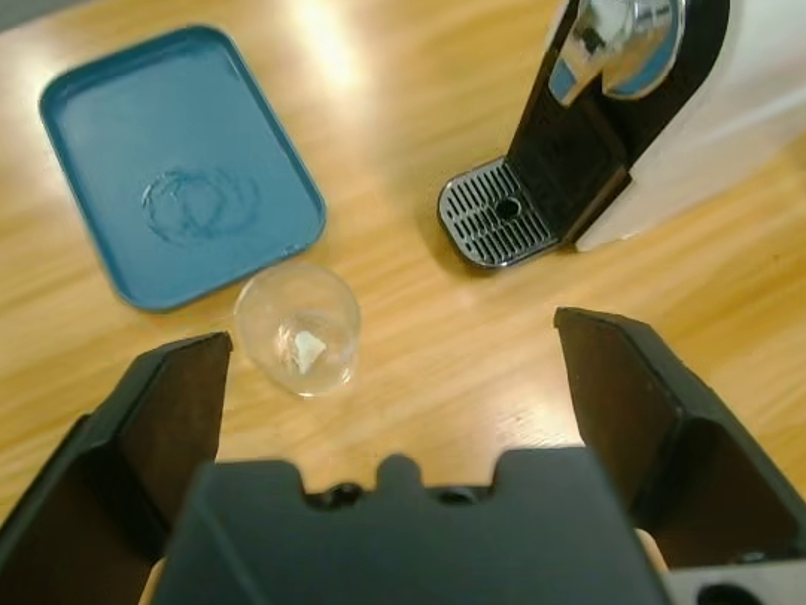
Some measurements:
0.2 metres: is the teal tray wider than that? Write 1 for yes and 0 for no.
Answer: 0
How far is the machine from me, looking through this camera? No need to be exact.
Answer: 0.21 metres
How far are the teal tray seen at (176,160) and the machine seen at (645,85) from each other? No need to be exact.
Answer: 0.33 metres
